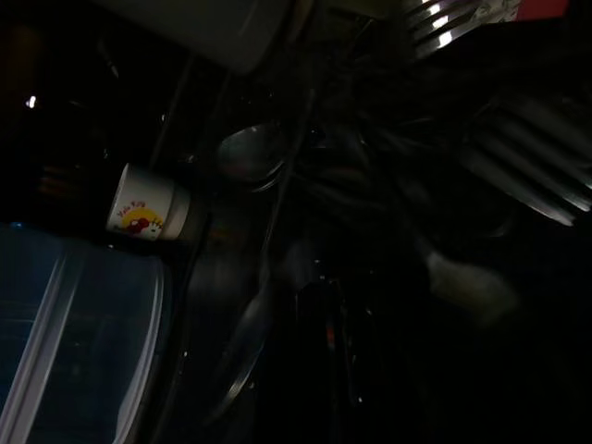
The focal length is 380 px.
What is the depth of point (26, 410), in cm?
32.3
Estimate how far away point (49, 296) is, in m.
0.344
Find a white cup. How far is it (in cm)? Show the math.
Location: (151, 207)
Opposite edges: (114, 196), (185, 217)
Size in pixels = √((185 − 114)² + (217 − 196)²) = 74 px
True size ≈ 8.0 cm
Distance = focal length × true size / size in pixels = 380 × 8.0 / 74 = 41.1 cm
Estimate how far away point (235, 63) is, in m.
0.379
